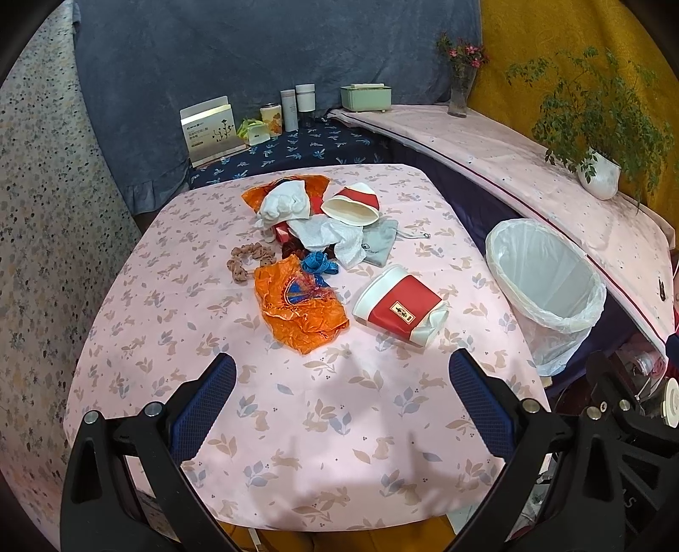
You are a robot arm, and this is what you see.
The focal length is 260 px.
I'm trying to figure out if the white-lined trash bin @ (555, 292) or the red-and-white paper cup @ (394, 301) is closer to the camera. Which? the red-and-white paper cup
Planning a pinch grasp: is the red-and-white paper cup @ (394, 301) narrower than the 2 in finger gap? no
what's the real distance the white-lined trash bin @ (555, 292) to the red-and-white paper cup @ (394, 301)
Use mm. 417 mm
